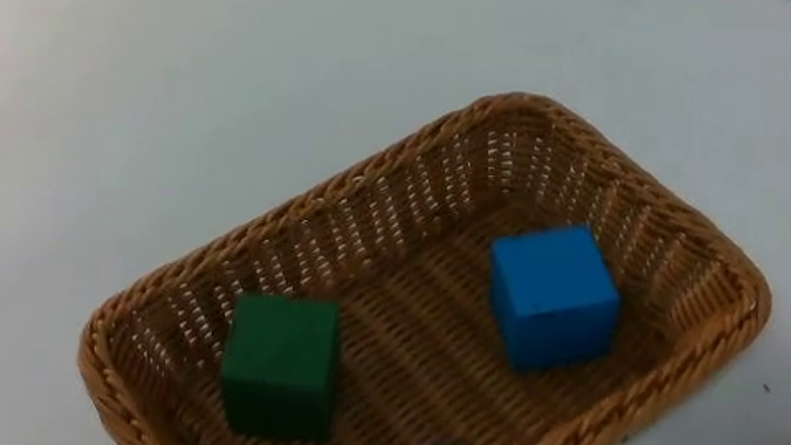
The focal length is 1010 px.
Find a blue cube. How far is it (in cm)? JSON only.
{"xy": [555, 298], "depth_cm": 48.0}
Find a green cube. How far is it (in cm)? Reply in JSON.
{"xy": [283, 346], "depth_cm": 46.6}
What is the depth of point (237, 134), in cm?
64.0
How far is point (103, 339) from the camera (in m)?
0.47
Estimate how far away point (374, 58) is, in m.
0.68
